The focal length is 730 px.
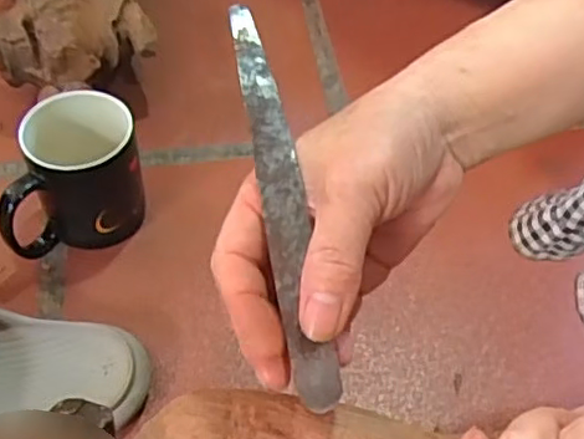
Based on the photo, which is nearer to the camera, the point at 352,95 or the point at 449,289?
the point at 449,289

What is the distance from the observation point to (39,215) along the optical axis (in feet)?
1.894

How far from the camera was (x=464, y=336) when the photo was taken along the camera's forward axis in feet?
1.792

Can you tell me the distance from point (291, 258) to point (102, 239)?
0.317 meters

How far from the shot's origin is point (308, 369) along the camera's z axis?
0.895 feet

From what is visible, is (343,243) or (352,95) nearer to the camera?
(343,243)

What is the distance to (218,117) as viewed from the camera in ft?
2.169

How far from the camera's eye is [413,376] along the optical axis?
522mm

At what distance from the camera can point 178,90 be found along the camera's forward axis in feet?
2.272

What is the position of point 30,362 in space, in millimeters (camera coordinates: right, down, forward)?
(-176, 96, 490)

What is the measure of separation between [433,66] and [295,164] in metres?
0.071

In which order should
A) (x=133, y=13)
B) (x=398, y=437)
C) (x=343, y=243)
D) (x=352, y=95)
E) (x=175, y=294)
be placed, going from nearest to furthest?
(x=343, y=243), (x=398, y=437), (x=175, y=294), (x=133, y=13), (x=352, y=95)

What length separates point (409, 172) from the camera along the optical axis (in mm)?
284

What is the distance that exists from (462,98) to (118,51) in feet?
1.270

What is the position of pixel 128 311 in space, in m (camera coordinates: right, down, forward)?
(-0.121, 0.068, 0.542)

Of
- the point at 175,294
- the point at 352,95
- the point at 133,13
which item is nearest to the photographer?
the point at 175,294

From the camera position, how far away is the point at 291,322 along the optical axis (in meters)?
0.277

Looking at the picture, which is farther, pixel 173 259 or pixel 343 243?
pixel 173 259

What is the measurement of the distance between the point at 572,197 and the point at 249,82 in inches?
5.81

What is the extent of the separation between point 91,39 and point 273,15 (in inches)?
8.62

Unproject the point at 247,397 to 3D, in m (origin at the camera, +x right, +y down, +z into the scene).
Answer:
(-0.019, 0.077, 0.317)

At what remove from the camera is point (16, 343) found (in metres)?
0.497

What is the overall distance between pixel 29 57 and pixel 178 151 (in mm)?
142
